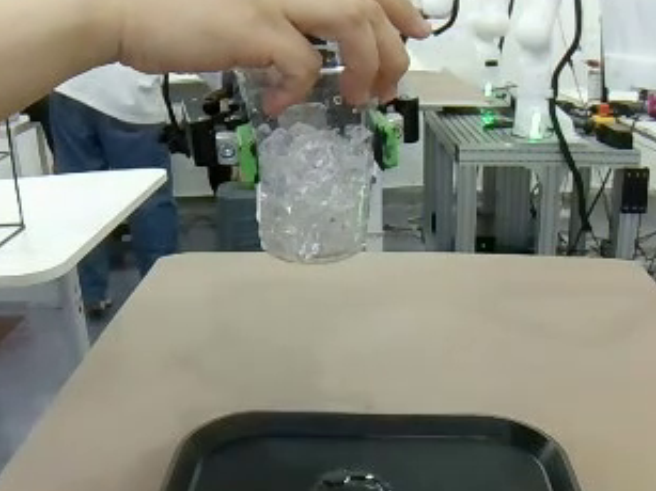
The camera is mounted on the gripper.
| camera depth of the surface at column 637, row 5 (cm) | 232.5 |
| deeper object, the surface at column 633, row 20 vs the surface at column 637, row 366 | surface at column 633, row 20 |
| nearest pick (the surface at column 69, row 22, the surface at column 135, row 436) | surface at column 69, row 22 |
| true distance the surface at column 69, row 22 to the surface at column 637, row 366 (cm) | 54.9 |
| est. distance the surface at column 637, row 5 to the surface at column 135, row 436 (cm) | 232.2 |
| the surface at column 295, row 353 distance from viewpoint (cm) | 68.0 |
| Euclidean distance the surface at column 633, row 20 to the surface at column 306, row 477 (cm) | 230.1 |
